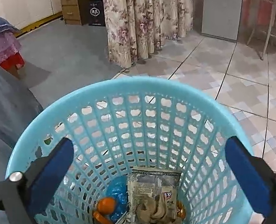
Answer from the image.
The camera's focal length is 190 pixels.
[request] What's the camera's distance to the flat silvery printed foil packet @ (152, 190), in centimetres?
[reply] It's roughly 29.6 cm from the lens.
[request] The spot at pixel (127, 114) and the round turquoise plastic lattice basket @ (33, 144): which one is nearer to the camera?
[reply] The round turquoise plastic lattice basket @ (33, 144) is the nearer one.
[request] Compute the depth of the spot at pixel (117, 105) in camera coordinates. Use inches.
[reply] About 10.8 in from the camera.
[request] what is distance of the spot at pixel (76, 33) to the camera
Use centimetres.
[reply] 189.4 cm, roughly.
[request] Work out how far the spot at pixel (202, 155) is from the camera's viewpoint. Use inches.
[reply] About 9.7 in.
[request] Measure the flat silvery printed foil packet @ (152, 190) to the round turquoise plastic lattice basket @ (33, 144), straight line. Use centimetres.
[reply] Around 20.1 cm, point to point.
